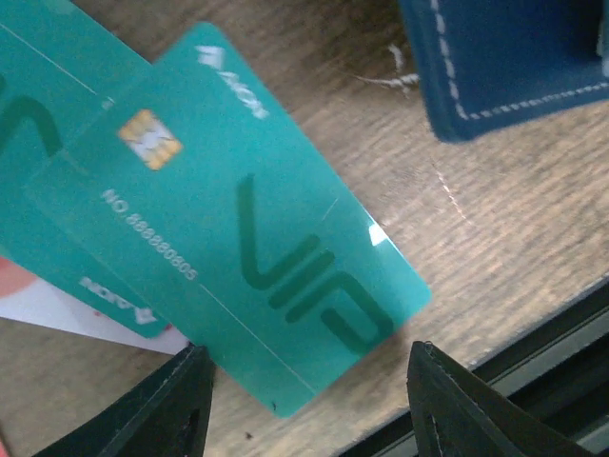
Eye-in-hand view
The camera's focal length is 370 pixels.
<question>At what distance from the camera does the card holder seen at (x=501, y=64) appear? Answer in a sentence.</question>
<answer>In camera coordinates, the card holder seen at (x=501, y=64) has a depth of 5.8cm.</answer>
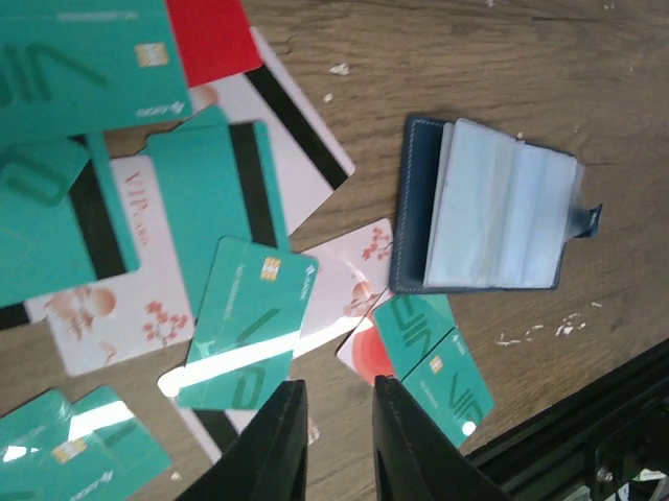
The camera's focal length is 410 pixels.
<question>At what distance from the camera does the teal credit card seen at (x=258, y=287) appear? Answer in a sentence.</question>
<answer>In camera coordinates, the teal credit card seen at (x=258, y=287) has a depth of 20.5cm.</answer>
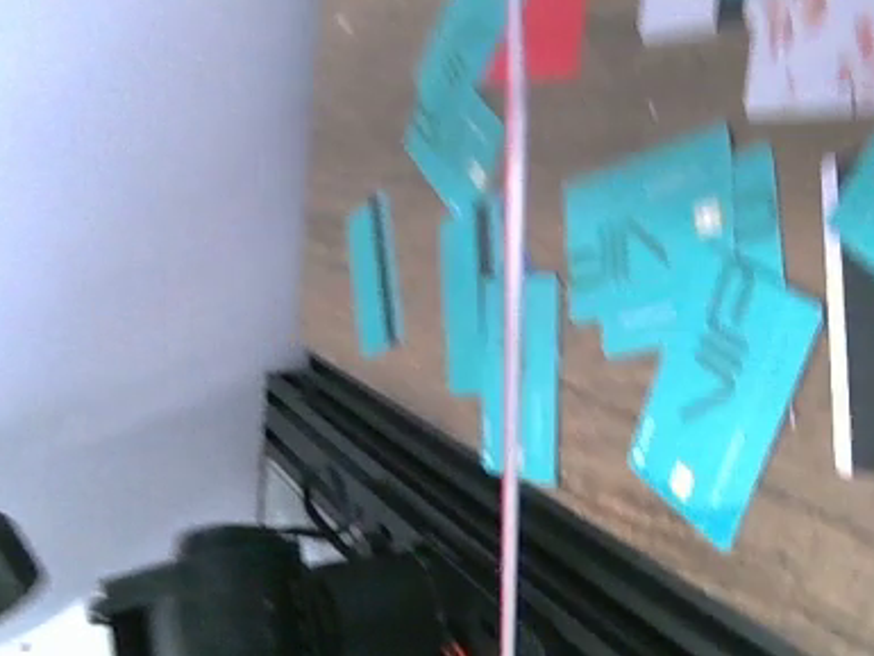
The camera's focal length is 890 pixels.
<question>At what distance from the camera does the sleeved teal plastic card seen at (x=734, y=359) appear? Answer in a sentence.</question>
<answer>In camera coordinates, the sleeved teal plastic card seen at (x=734, y=359) has a depth of 27.6cm.</answer>
